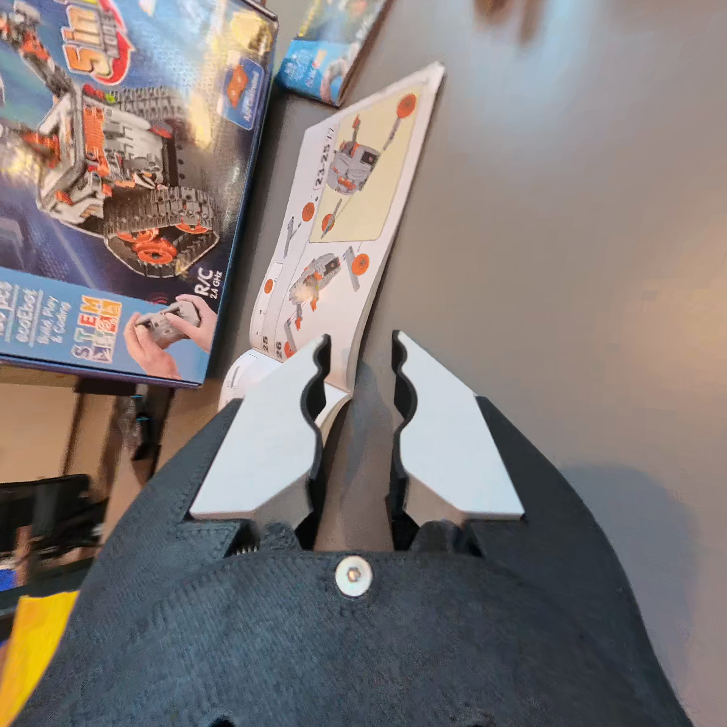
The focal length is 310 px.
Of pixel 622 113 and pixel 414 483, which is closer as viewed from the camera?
pixel 414 483

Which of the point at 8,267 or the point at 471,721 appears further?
the point at 8,267

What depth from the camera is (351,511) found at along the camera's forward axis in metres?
0.16

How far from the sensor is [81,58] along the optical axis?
0.21 m

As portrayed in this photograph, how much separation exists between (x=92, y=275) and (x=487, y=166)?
273mm

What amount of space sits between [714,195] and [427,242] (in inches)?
3.82

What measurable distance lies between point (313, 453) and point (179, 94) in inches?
12.02

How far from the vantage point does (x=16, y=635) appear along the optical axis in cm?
23.7

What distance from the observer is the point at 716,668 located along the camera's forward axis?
78mm

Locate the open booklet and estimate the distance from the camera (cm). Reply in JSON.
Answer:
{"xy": [354, 177], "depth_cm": 19.9}

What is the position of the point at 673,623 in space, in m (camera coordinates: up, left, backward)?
(-0.071, -0.085, -0.083)

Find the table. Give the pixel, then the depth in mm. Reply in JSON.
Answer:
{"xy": [570, 275], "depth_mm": 111}

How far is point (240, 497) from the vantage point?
0.217ft

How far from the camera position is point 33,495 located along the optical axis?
216.2 cm

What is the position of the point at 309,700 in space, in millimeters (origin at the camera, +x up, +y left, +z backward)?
(-43, 7, -39)

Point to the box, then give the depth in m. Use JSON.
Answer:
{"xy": [118, 177], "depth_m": 0.225}

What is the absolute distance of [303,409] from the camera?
90 mm

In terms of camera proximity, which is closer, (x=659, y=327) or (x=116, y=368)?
(x=659, y=327)

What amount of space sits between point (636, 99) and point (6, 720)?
1.816ft

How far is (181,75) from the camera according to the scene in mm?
233
